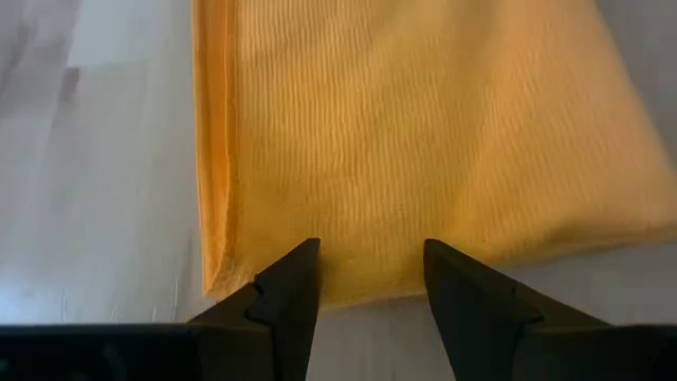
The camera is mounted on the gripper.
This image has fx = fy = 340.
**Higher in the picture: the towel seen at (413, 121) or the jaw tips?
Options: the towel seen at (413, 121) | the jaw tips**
the towel seen at (413, 121)

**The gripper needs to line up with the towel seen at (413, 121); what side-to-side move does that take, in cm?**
right 1.6 cm

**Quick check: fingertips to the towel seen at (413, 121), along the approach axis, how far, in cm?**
3.0 cm

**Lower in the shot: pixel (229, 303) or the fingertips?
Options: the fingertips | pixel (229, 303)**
pixel (229, 303)

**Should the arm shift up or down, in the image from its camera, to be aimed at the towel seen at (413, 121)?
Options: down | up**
up

